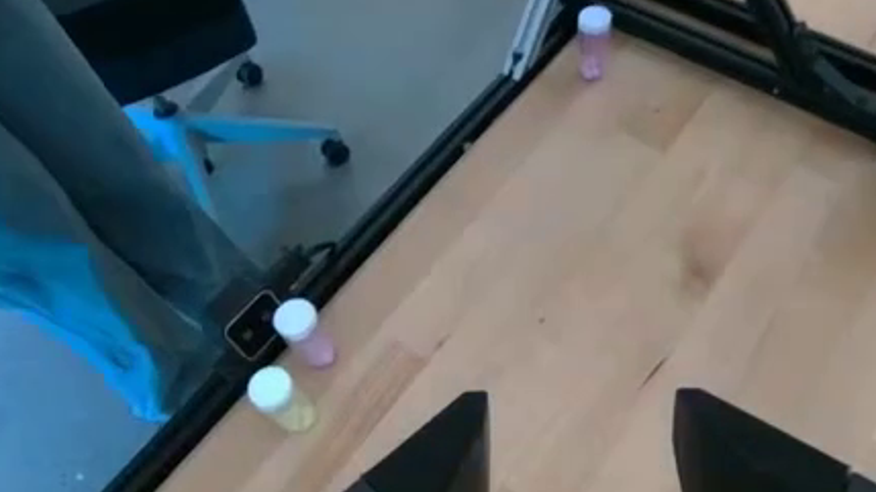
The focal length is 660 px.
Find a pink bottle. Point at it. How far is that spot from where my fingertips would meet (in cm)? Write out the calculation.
Where the fingertips would meet: pixel (591, 420), depth ≈ 10.9 cm
Pink bottle: pixel (595, 17), depth ≈ 57.2 cm
Ahead = object depth - fingertip depth = 57.2 - 10.9 = 46.3 cm
Right of the fingertips ≈ 4.9 cm
Down from the fingertips ≈ -27.2 cm
Distance = √(ahead² + right² + down²) = √(46.3² + 4.9² + (-27.2)²) = 53.9 cm
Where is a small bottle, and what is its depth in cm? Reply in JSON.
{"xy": [295, 315], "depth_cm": 43.1}
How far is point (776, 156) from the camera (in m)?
0.557
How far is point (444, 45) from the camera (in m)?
1.801
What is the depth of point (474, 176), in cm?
56.0
